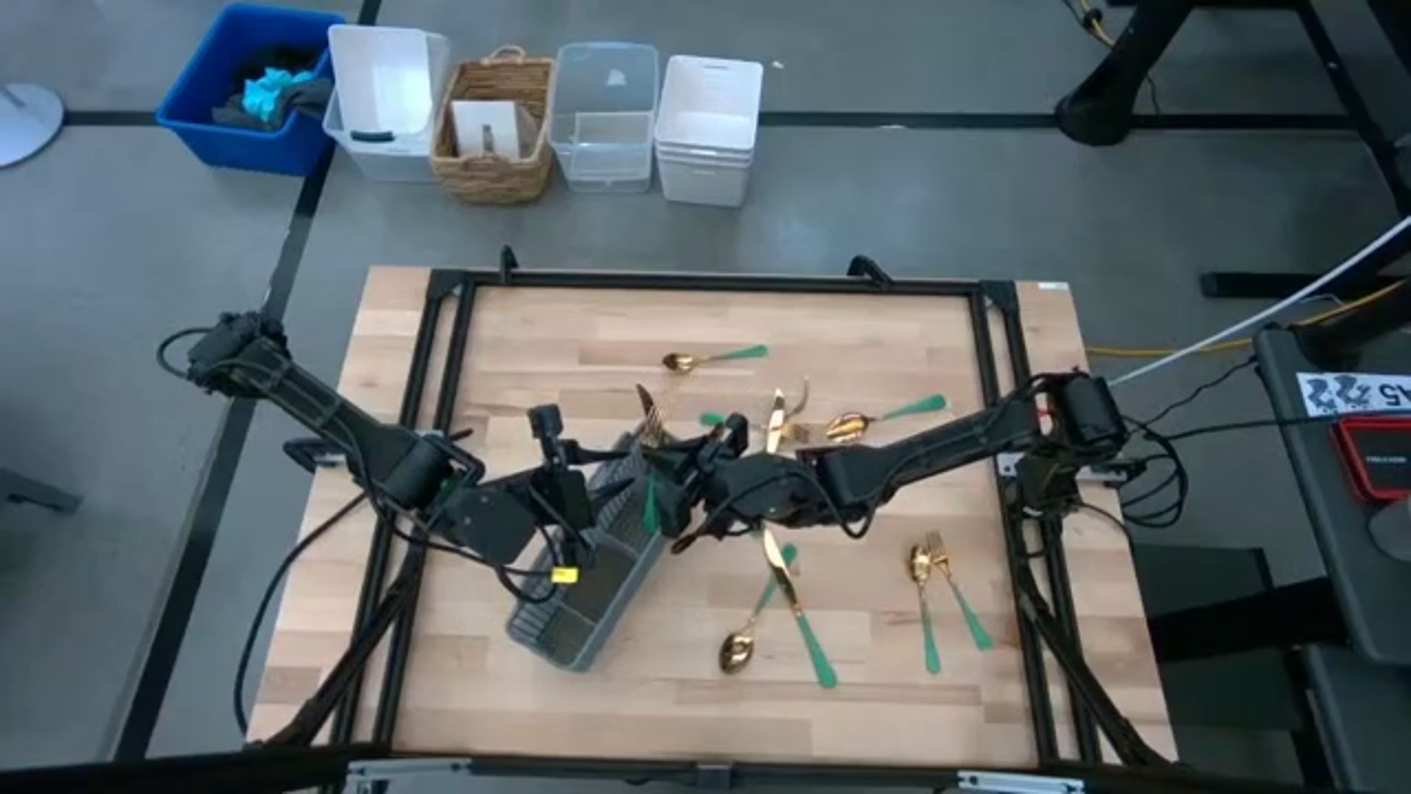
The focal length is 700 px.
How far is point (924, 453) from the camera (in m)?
0.708
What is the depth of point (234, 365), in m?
0.662
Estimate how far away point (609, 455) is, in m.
0.778
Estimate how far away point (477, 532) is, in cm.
61.9
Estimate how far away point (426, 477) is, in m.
0.667
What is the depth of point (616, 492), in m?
0.782
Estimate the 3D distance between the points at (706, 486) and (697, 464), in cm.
4.9
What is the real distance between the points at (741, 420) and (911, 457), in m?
0.223
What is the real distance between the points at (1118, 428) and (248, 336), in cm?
87.2
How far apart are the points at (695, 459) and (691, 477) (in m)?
0.035
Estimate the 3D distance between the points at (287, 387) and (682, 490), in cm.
39.9
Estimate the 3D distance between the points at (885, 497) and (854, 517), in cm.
3.9
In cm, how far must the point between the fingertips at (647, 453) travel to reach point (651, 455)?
1.8
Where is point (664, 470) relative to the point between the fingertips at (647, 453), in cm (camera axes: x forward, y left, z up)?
-2.3, -2.3, -1.9
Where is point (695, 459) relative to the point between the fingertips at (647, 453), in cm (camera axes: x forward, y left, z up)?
-2.4, -6.0, -0.6
